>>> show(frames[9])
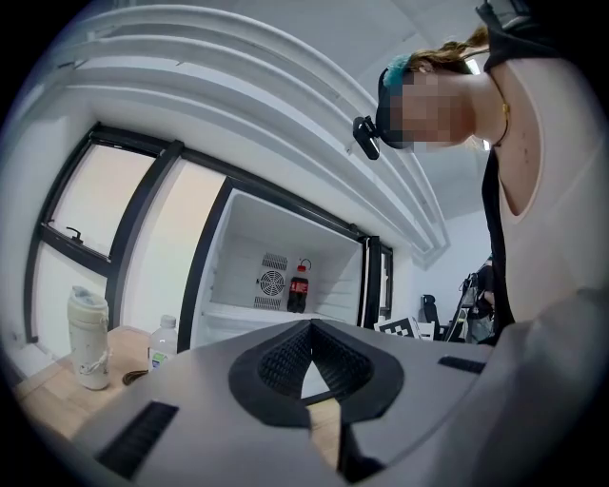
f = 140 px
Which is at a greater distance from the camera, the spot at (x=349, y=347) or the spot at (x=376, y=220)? The spot at (x=376, y=220)
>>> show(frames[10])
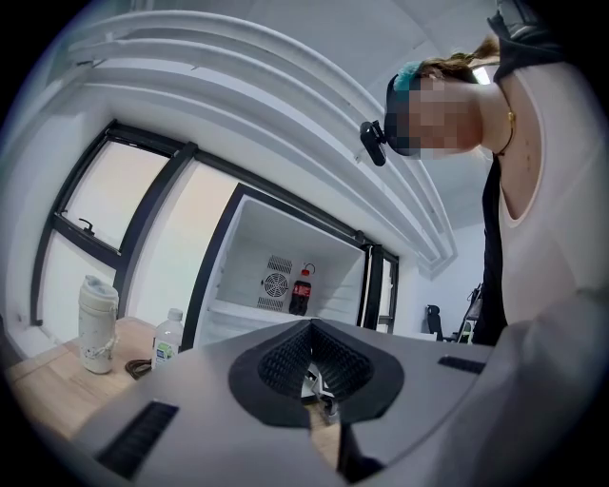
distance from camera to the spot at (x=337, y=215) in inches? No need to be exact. 51 inches
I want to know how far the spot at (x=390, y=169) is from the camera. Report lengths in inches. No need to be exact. 35 inches
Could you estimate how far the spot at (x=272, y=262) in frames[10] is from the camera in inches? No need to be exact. 19 inches
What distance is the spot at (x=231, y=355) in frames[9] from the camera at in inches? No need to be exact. 2 inches
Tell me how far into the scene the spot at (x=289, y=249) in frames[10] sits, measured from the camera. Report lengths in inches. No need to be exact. 20 inches
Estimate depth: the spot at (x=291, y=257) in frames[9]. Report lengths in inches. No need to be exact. 20 inches
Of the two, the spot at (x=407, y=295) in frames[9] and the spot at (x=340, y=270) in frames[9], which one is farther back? The spot at (x=407, y=295) in frames[9]
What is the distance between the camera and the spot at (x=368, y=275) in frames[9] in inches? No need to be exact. 15 inches
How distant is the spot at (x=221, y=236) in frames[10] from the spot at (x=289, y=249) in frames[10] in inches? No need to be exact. 11 inches
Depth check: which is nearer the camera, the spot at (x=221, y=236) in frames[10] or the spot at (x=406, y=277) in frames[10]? The spot at (x=221, y=236) in frames[10]
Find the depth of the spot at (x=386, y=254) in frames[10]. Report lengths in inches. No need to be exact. 68 inches
